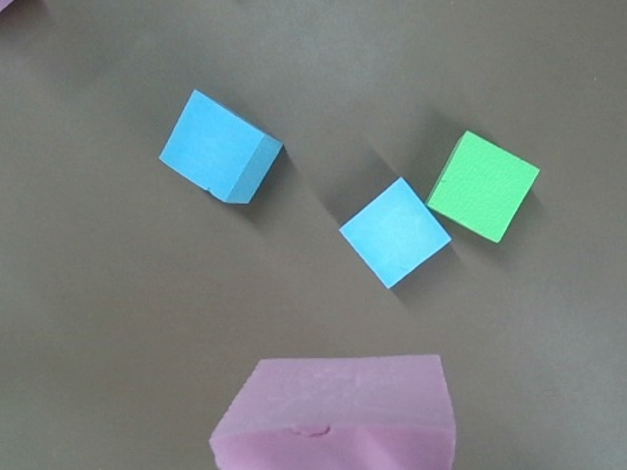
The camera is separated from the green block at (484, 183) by 38.3 cm.
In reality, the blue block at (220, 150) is 7.4 cm wide.
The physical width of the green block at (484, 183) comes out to 6.1 cm.
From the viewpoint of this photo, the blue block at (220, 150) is 39.3 cm away.
